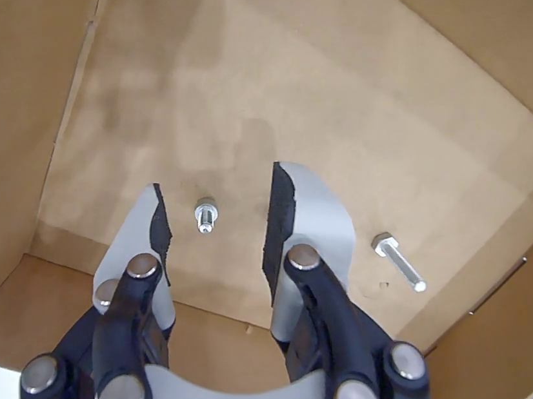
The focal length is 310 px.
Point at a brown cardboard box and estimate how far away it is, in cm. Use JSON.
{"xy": [412, 32], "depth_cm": 14.1}
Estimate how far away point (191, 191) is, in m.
0.166
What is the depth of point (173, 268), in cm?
18.5
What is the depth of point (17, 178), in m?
0.125
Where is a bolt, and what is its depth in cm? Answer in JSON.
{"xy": [383, 243], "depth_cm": 18.7}
